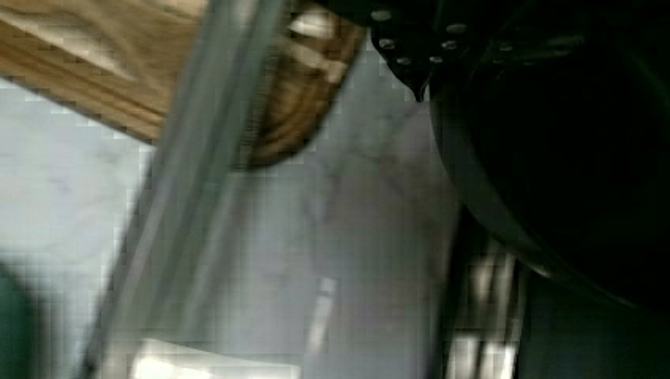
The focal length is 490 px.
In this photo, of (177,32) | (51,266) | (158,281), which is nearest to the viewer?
(158,281)

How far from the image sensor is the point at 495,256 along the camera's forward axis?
0.260 metres

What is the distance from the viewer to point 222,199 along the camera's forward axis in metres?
0.214

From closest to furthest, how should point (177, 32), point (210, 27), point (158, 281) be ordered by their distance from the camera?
point (158, 281) < point (210, 27) < point (177, 32)

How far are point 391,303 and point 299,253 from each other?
6.2 centimetres

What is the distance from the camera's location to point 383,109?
0.309 meters

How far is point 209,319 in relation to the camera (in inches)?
10.69

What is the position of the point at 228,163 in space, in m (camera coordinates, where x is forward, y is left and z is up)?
(0.215, 0.050, 0.009)

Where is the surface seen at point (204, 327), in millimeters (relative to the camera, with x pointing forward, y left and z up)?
(270, 76, -79)

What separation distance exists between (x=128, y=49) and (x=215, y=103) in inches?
3.79

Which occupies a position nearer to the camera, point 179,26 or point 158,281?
point 158,281

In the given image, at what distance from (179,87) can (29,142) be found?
9.4cm

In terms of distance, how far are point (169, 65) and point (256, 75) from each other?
0.078m

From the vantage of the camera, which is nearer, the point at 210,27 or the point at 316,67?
the point at 210,27

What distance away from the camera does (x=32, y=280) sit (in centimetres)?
25.8

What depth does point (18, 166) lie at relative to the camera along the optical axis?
0.267 meters

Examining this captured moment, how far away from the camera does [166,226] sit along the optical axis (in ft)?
0.647

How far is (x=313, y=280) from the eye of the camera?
28.4 centimetres

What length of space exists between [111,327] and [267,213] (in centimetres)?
11.5

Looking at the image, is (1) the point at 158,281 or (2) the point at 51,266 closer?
(1) the point at 158,281

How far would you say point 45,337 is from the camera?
254 millimetres

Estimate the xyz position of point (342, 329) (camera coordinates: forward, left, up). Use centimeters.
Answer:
(28.2, 0.0, -8.4)
